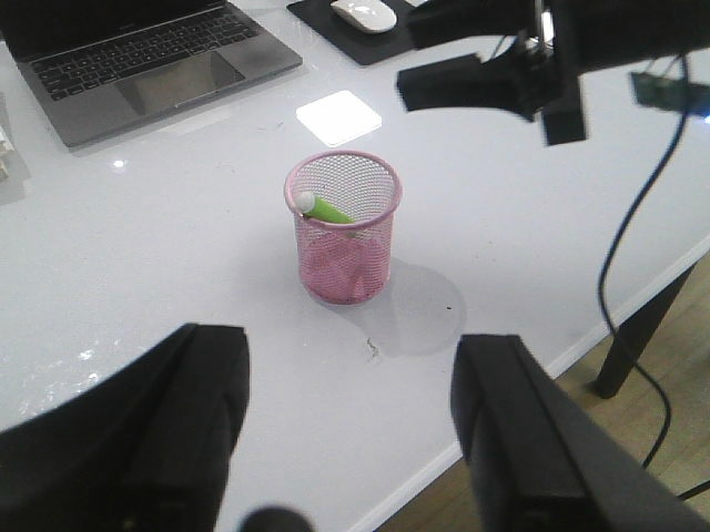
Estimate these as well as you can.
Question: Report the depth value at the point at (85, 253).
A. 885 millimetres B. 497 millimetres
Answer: B

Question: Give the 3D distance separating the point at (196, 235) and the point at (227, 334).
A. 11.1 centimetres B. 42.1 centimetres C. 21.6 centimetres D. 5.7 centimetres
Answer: B

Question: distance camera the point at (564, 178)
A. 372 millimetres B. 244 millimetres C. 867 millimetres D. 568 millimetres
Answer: D

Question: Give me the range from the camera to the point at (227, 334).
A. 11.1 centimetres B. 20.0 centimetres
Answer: A

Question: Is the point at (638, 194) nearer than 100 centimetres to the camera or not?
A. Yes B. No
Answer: A

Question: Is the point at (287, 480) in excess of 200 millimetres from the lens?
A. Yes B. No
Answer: A

